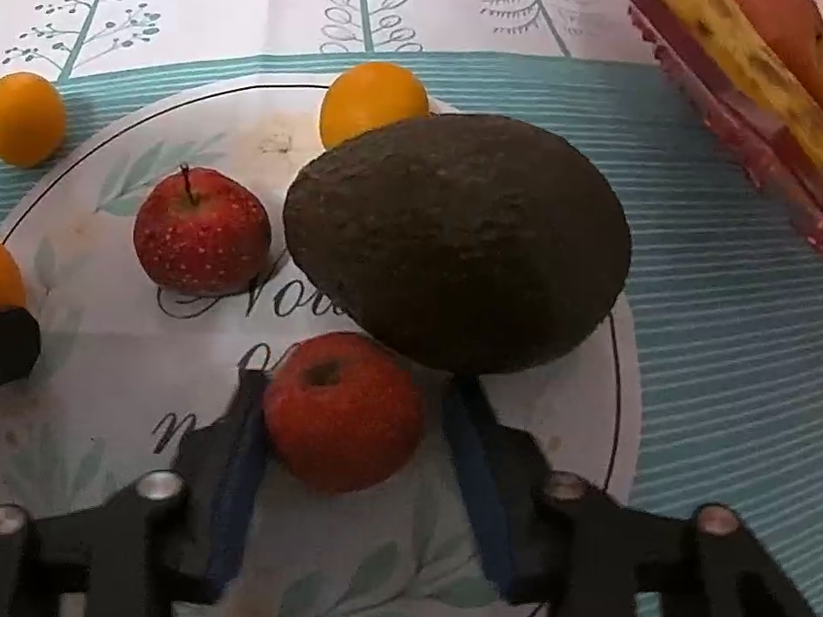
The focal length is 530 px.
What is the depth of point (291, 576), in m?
0.104
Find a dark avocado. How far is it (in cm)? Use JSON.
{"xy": [458, 243], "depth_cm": 9.3}
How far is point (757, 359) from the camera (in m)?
0.128
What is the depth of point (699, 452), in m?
0.116
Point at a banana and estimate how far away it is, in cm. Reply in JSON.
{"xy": [733, 29], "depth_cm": 11.8}
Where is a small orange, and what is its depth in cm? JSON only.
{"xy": [375, 103], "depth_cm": 14.2}
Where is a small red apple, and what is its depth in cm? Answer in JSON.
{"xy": [344, 413], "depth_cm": 9.7}
